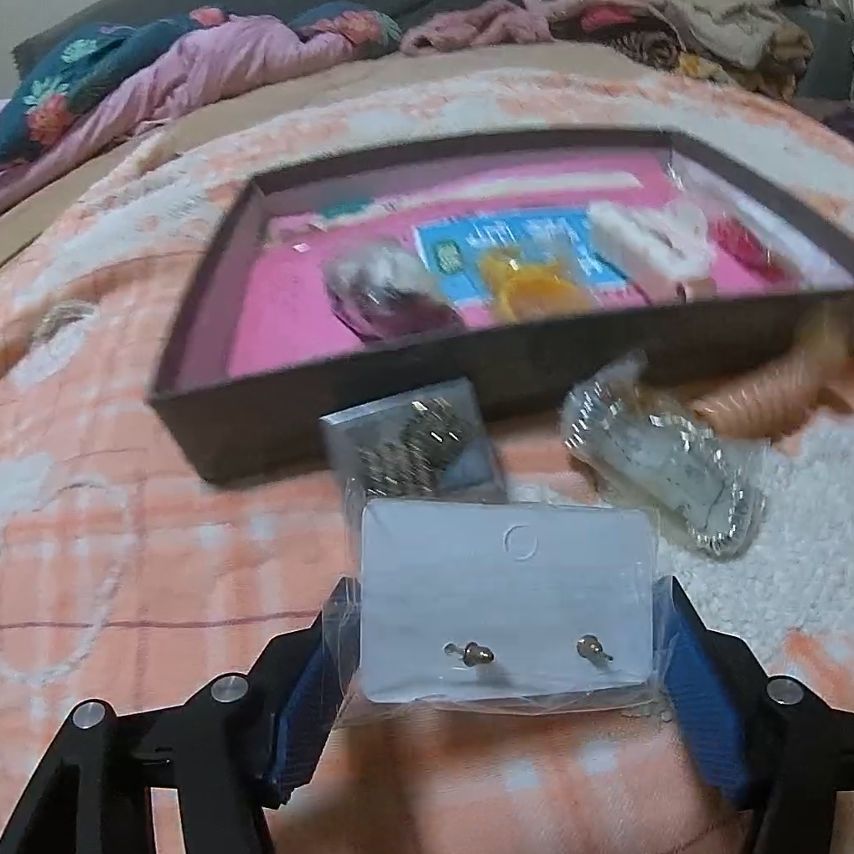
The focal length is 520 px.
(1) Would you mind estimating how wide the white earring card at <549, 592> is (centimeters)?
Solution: about 3.8 centimeters
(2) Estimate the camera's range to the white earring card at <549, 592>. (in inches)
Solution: about 3.9 inches
